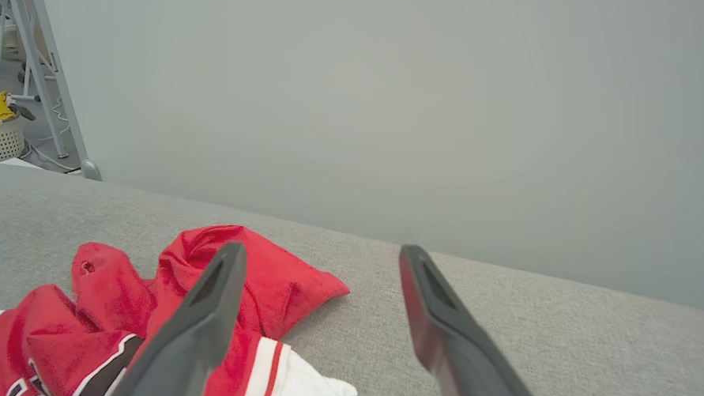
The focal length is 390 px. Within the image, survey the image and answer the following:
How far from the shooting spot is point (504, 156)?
0.52 metres

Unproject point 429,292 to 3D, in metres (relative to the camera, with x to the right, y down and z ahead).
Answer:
(0.018, 0.022, 0.091)

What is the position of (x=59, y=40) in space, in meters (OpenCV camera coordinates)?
(-0.523, -0.284, 0.650)

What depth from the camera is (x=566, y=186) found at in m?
0.52

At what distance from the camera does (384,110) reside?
541 millimetres

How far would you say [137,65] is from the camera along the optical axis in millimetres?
624

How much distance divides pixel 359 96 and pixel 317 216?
0.691 ft

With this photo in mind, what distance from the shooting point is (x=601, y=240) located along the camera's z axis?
21.12 inches

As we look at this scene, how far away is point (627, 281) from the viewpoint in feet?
1.81

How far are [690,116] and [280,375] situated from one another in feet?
1.66

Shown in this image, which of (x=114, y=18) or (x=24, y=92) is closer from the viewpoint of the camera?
(x=114, y=18)

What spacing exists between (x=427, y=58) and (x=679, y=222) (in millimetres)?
363

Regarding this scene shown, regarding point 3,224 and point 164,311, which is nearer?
point 164,311

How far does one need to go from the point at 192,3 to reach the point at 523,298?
0.56 metres

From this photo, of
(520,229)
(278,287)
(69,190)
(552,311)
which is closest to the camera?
(278,287)

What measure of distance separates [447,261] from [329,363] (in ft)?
0.59

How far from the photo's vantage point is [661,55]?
0.43m

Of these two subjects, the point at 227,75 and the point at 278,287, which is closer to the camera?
the point at 278,287

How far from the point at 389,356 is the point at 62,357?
0.19m

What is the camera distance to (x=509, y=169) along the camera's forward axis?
1.738 ft

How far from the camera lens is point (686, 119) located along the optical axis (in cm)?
45.3

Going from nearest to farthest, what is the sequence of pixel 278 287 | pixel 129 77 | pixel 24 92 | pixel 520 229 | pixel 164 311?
pixel 164 311, pixel 278 287, pixel 520 229, pixel 129 77, pixel 24 92

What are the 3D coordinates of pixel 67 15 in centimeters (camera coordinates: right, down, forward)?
(-48.2, -31.3, 61.9)
